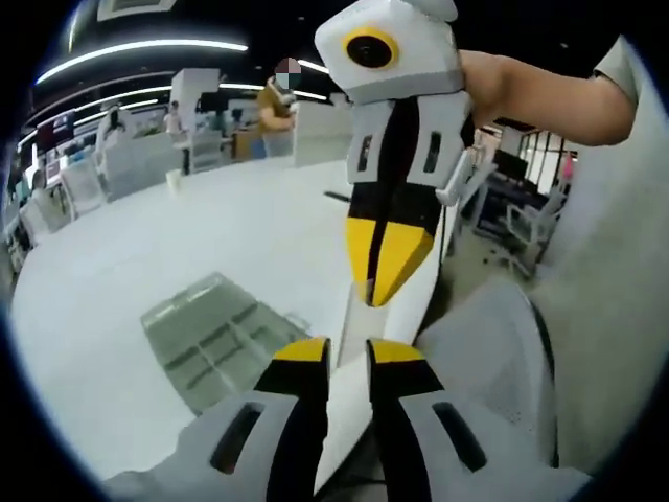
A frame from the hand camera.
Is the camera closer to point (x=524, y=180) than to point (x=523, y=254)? nope
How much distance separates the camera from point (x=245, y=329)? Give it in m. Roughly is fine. approximately 0.26 meters
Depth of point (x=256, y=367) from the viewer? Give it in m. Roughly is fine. approximately 0.23 meters
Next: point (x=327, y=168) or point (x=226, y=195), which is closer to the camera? point (x=226, y=195)
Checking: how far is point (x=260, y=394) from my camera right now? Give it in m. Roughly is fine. approximately 0.06 meters
